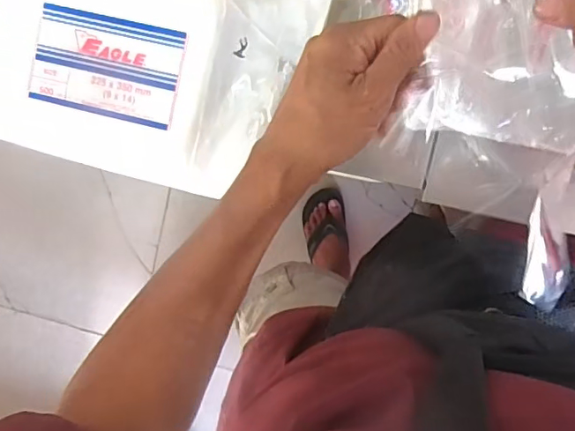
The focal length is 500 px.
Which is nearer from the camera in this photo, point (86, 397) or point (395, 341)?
point (86, 397)

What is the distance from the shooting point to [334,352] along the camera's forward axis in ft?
1.20

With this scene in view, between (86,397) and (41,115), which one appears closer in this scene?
(86,397)

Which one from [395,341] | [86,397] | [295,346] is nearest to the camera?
[86,397]

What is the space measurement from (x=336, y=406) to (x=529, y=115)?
326 mm

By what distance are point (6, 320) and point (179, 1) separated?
44.80 inches

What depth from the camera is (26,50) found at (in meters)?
0.48

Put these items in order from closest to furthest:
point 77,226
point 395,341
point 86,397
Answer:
1. point 86,397
2. point 395,341
3. point 77,226

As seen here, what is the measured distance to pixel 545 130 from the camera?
1.516ft

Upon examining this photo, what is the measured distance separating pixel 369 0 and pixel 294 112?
0.22 metres

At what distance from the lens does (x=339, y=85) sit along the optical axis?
293mm

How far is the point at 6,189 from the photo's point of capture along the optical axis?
4.074ft

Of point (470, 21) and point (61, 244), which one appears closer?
point (470, 21)

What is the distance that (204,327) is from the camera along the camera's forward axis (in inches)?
12.01

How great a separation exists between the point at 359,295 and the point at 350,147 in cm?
17.3

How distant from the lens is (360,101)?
11.54 inches

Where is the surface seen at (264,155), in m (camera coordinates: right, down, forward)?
(-0.015, -0.038, 0.312)

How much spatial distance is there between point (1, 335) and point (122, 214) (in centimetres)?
44.9

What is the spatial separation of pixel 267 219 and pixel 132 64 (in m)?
0.26

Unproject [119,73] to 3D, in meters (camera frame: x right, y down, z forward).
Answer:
(-0.164, -0.139, 0.478)

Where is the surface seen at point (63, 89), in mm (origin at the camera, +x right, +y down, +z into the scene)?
(-223, -126, 485)

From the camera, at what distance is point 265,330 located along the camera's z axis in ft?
1.53

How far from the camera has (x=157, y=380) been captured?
0.964ft
